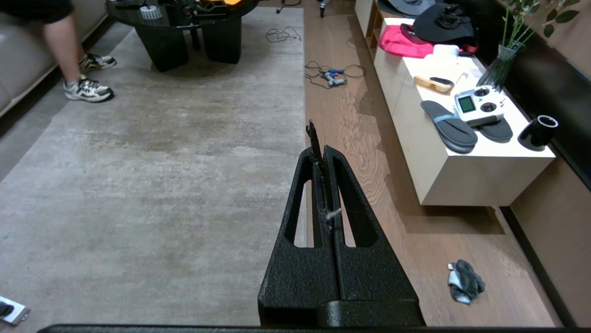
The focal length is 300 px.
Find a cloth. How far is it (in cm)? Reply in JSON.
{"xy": [465, 281], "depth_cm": 109.2}
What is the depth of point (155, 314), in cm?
103.6
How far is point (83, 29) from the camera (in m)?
2.073
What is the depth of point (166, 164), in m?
1.483
